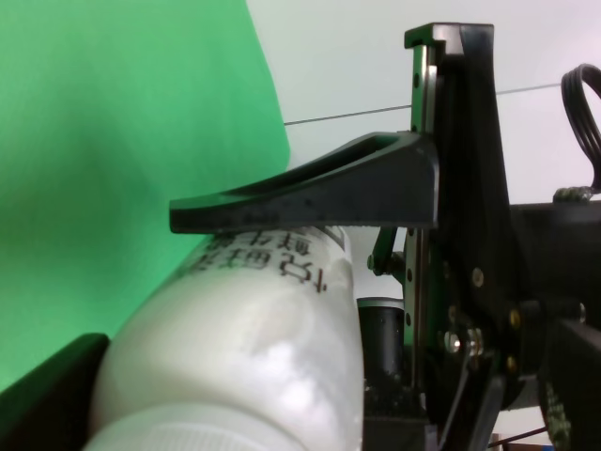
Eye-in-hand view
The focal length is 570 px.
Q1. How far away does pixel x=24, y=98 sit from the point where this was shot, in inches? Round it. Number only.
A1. 14

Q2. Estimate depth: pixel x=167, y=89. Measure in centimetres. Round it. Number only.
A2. 48

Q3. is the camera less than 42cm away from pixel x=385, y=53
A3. no

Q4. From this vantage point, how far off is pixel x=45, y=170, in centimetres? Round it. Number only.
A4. 36

